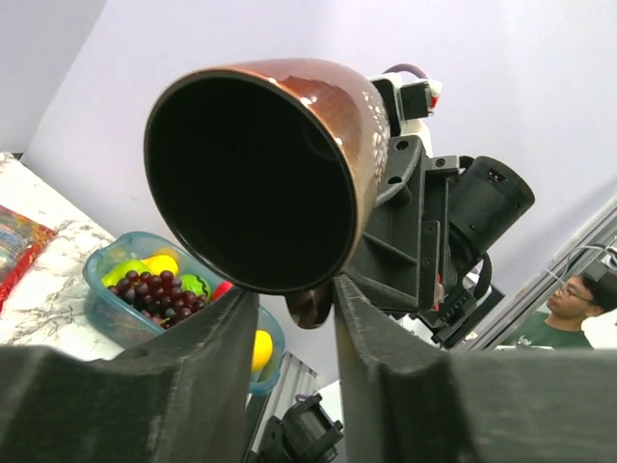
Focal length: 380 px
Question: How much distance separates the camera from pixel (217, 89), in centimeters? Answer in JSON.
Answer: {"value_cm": 11.3}

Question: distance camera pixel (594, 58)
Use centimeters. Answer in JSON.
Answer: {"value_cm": 65.5}

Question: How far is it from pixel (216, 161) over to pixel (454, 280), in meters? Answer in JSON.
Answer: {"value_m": 0.230}

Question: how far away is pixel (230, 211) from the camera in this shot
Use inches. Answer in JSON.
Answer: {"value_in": 5.4}

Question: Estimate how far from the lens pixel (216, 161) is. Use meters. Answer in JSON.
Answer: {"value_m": 0.133}

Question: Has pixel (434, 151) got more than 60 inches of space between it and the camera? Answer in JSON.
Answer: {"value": false}

